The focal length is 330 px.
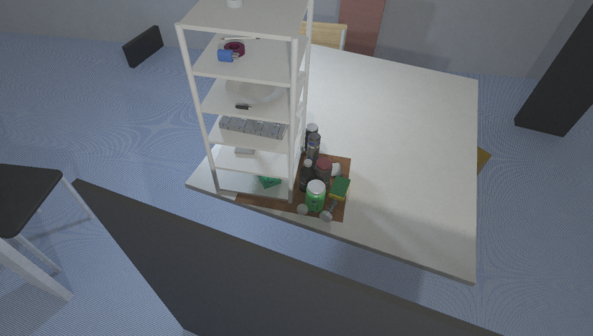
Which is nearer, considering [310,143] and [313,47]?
[310,143]

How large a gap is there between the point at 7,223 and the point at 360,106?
1880mm

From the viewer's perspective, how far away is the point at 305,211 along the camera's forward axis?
3.996 feet

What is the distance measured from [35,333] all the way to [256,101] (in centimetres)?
180.2

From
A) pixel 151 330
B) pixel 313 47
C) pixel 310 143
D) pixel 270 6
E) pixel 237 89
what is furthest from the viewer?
pixel 313 47

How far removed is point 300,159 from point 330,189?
8.73 inches

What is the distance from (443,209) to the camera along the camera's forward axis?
1283mm

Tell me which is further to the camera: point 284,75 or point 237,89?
point 237,89

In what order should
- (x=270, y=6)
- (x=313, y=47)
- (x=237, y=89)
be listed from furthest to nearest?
(x=313, y=47)
(x=237, y=89)
(x=270, y=6)

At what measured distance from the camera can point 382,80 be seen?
6.119ft

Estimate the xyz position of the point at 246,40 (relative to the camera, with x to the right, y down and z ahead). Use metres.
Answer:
(-0.157, -0.399, 1.027)

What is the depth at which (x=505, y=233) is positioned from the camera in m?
2.227

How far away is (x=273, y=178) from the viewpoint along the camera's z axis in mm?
1282

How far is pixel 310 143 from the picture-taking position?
1.348m

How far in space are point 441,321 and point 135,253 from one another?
918mm

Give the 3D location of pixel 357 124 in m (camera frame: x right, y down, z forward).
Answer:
(0.300, -0.214, 1.604)

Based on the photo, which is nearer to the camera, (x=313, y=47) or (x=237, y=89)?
(x=237, y=89)

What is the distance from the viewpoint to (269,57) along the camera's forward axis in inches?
38.11

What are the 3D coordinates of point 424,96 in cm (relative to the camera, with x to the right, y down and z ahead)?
(69.3, -38.9, 177.5)

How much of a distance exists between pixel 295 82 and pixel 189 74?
11.74 inches

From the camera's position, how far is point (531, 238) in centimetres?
220.8

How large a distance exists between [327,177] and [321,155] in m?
0.223

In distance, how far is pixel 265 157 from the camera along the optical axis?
1241mm
